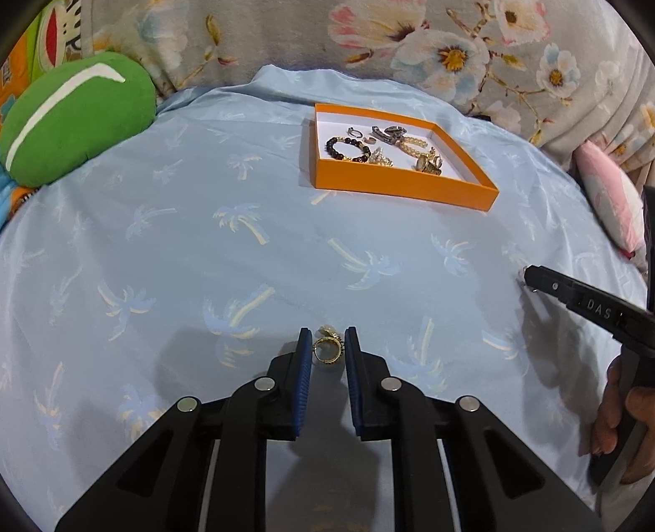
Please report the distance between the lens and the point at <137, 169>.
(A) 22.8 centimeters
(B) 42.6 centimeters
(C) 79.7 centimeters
A
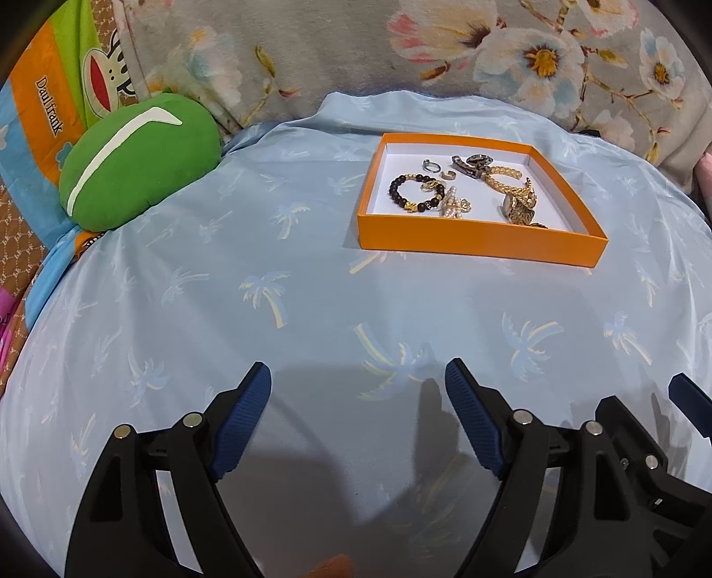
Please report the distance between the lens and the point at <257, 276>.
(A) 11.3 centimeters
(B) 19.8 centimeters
B
